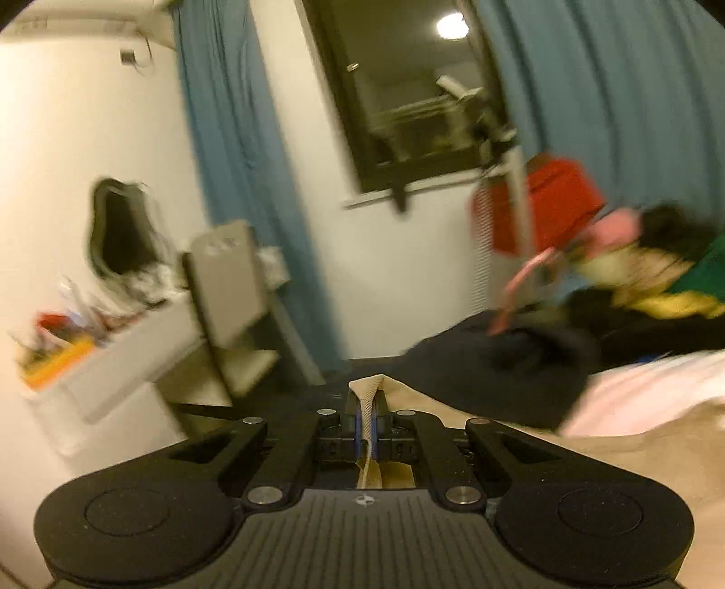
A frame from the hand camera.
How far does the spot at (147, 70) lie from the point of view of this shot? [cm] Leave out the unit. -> 106.8
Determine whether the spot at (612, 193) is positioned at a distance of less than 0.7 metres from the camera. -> Nope
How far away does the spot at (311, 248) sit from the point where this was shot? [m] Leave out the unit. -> 1.514
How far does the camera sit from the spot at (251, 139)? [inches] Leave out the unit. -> 52.2
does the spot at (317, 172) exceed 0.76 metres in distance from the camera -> Yep
